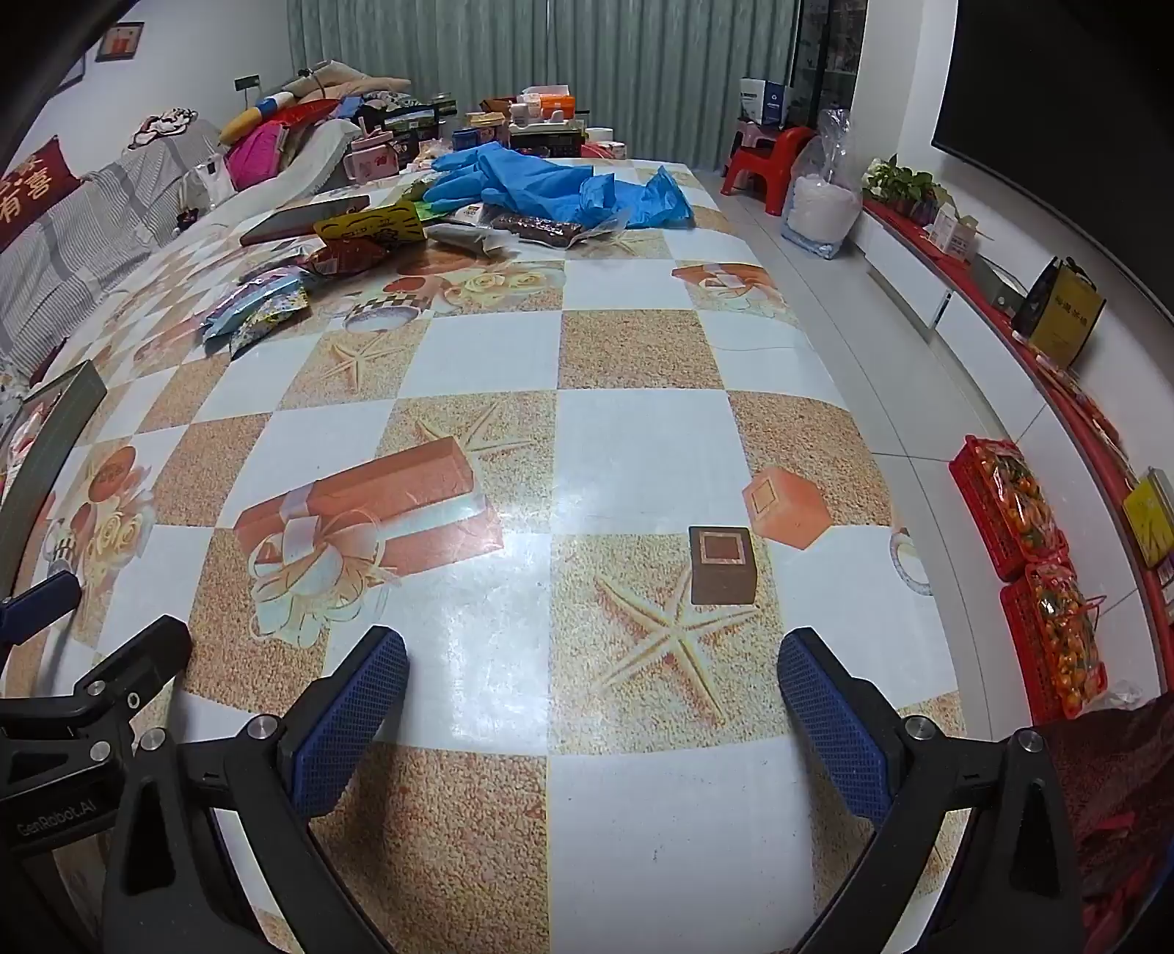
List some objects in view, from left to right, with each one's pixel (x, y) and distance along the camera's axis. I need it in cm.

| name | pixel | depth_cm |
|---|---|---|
| blue plastic packet | [227, 316] | 20.1 |
| blue plastic packet | [278, 309] | 20.2 |
| dark tablet | [299, 221] | 32.6 |
| blue disposable glove | [458, 159] | 28.9 |
| blue disposable glove | [460, 187] | 27.5 |
| blue disposable glove | [525, 185] | 25.3 |
| blue disposable glove | [661, 201] | 27.6 |
| red plastic stool | [773, 164] | 165.3 |
| clear plastic bag | [822, 203] | 138.5 |
| green potted plant | [915, 196] | 122.4 |

